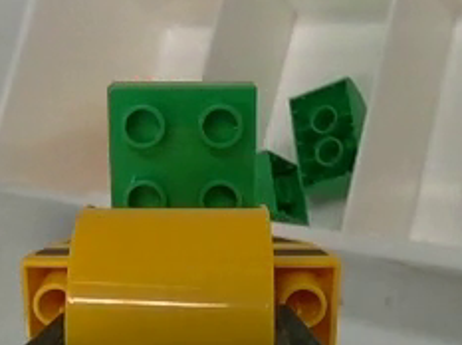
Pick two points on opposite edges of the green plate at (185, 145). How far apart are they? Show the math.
Real span: about 3.1 cm
Opposite edges: (110, 144), (256, 144)
Span in the image = 256 - 110 = 146 px
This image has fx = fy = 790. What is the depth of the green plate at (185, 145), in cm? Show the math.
Distance from the camera = focal length * real span / span in the image = 790 * 3.1 / 146 = 16.8 cm
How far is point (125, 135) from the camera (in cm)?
16.1
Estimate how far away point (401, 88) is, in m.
0.317
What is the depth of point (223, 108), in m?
0.161
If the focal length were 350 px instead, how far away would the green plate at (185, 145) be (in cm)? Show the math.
Distance from the camera = focal length * real span / span in the image = 350 * 3.1 / 146 = 7.4 cm
